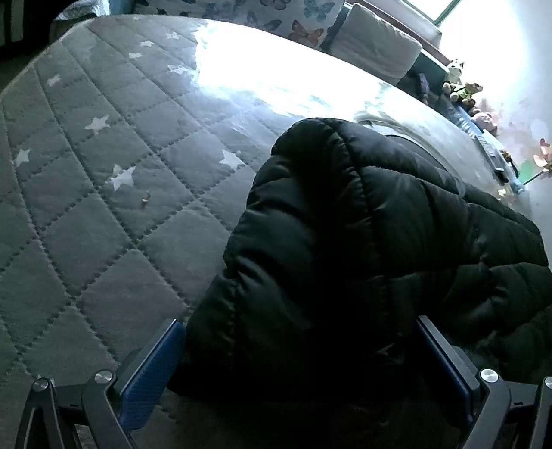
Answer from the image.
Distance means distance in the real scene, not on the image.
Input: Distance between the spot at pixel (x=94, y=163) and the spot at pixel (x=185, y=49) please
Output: Roughly 10.5 inches.
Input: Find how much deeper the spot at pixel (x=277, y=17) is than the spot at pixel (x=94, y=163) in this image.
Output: Roughly 45.6 inches.
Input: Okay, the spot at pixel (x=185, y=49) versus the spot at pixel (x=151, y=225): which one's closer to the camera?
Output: The spot at pixel (x=151, y=225).
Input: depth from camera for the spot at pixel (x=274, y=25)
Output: Roughly 54.4 inches.
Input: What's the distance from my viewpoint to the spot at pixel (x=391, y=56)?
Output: Roughly 60.6 inches.
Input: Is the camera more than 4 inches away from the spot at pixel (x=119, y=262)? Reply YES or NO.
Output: YES.
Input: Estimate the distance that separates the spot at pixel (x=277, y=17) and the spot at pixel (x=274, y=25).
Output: Roughly 2.7 inches.
